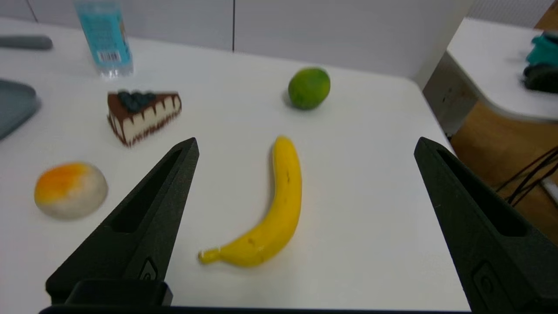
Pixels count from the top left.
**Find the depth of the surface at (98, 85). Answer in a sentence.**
From where the picture was taken, the surface at (98, 85) is about 0.461 metres away.

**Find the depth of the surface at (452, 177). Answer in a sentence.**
From where the picture was taken, the surface at (452, 177) is about 0.091 metres away.

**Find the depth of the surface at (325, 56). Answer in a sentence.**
From where the picture was taken, the surface at (325, 56) is about 0.597 metres away.

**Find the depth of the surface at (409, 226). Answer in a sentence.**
From where the picture was taken, the surface at (409, 226) is about 0.351 metres away.

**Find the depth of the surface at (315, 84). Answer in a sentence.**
From where the picture was taken, the surface at (315, 84) is about 0.450 metres away.

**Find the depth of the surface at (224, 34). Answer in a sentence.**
From where the picture was taken, the surface at (224, 34) is about 0.575 metres away.

